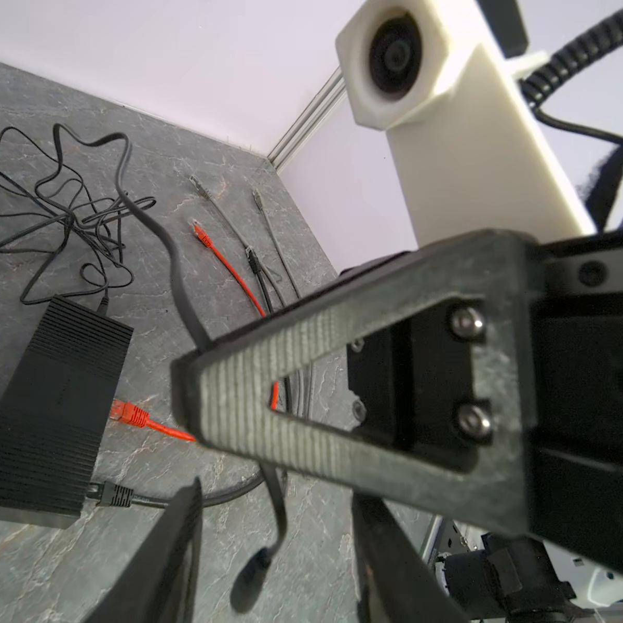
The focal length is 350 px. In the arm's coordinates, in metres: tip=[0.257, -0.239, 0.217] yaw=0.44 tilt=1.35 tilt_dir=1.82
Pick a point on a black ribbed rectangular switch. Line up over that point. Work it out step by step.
Black ribbed rectangular switch: at (25, 478)
Going straight down, the gripper lands at: (265, 509)
Error right in the picture ~ -0.039 m
Error up in the picture ~ 0.053 m
Picture right, in the arm's axes = (cos(yaw), sin(yaw)) = (cos(0.44), sin(0.44)) = (0.905, 0.426)
Picture up, in the arm's axes = (-sin(yaw), cos(yaw)) = (-0.426, 0.905)
Move = error right * picture right + error up * picture up = -0.039 * (0.905, 0.426) + 0.053 * (-0.426, 0.905) = (-0.058, 0.031) m
Target = tip + move = (0.257, -0.239) + (-0.058, 0.031) = (0.199, -0.208) m
Length of the move = sqrt((-0.058)**2 + 0.031**2) = 0.066 m
Lined up already (within 0.02 m)? 0.066 >= 0.02, so no
